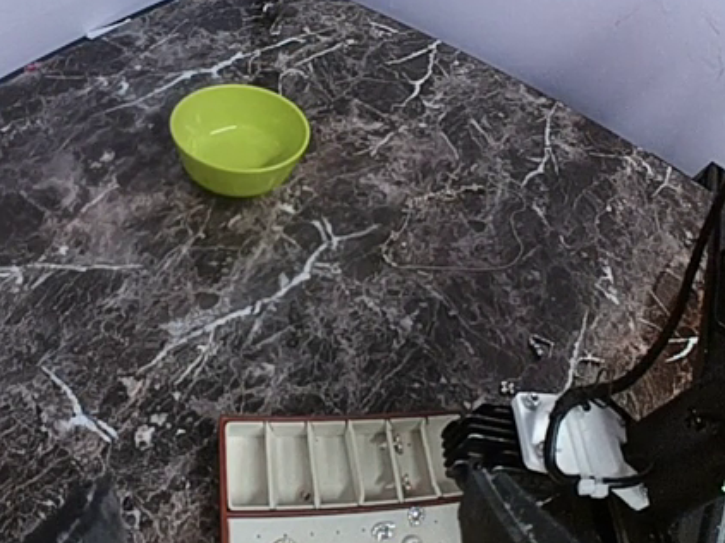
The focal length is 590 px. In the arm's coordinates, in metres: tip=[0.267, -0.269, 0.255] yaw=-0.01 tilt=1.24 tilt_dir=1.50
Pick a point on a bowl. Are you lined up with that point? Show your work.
Bowl: at (239, 134)
Where the gripper would land if lowered straight down: below the image
Error right in the image ≈ -0.010 m
Error up in the image ≈ 0.387 m
Image right, in the arm's axes = (cos(yaw), sin(yaw)) = (cos(-0.01), sin(-0.01)) = (1.000, -0.010)
Image up, in the arm's axes = (-sin(yaw), cos(yaw)) = (0.010, 1.000)
Move = error right × image right + error up × image up = -0.010 × (1.000, -0.010) + 0.387 × (0.010, 1.000) = (-0.006, 0.387) m
Goal = tip + move = (0.267, -0.269) + (-0.006, 0.387) = (0.261, 0.118) m
Distance to move = √((-0.006)² + 0.387²) = 0.387 m
Lined up (within 0.02 m)? 0.387 ≥ 0.02, so no
